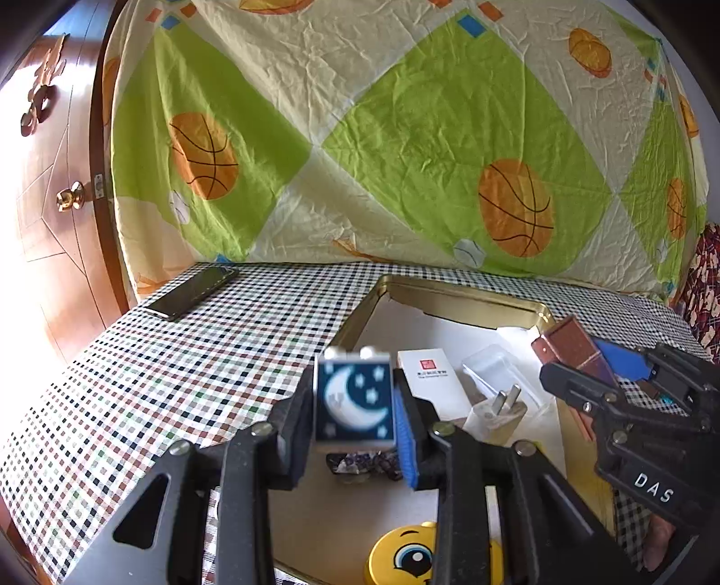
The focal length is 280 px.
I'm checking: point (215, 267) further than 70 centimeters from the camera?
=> No.
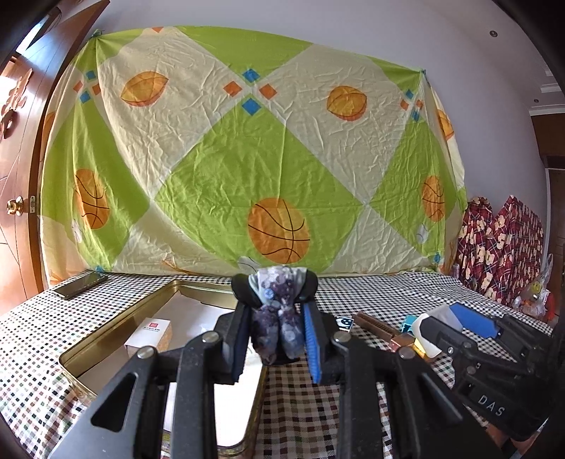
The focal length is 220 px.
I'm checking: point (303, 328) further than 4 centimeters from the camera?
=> Yes.
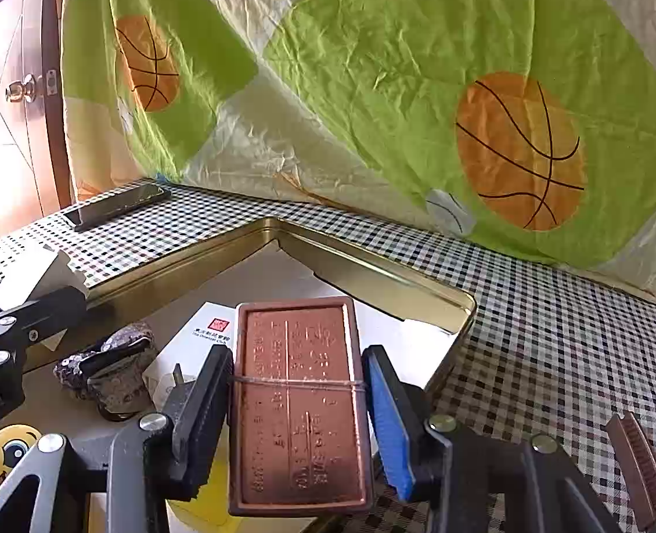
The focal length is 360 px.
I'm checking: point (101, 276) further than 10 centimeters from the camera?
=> Yes.
